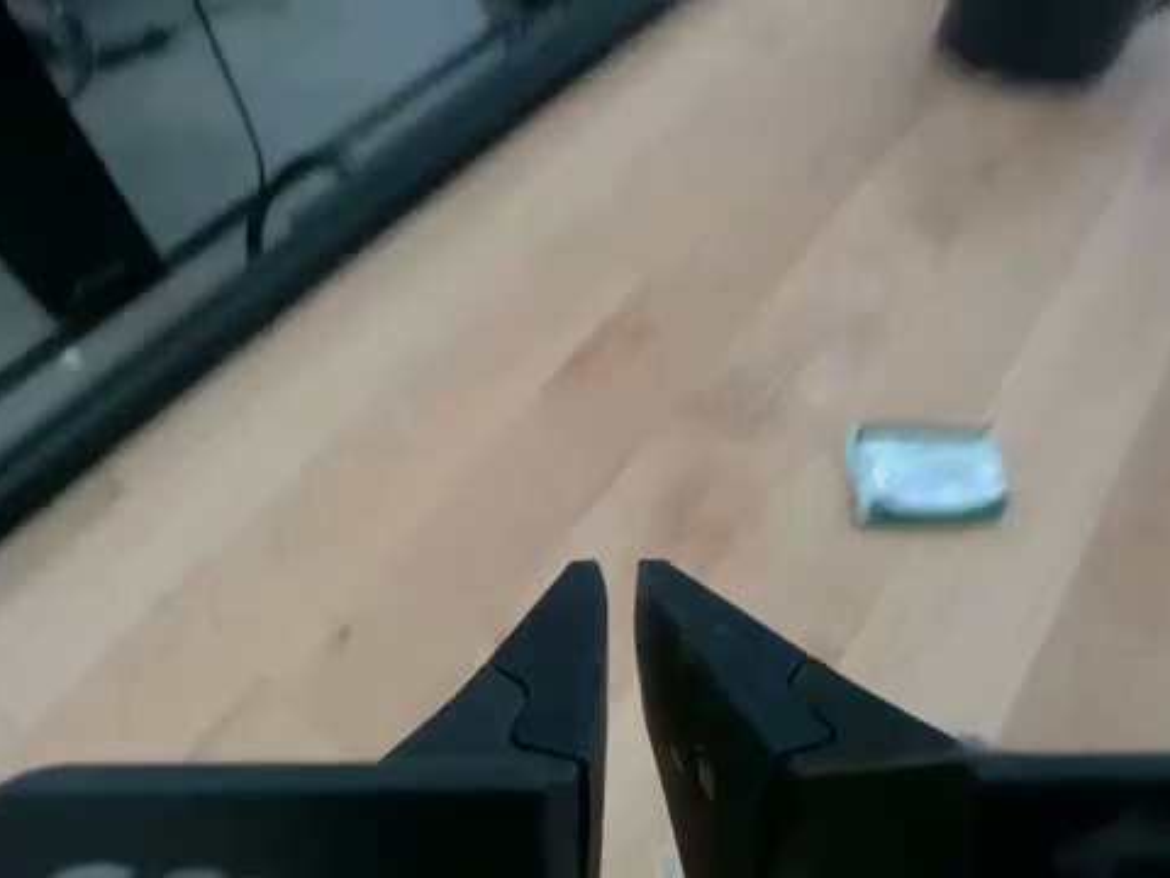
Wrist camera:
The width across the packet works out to 5.4 cm.
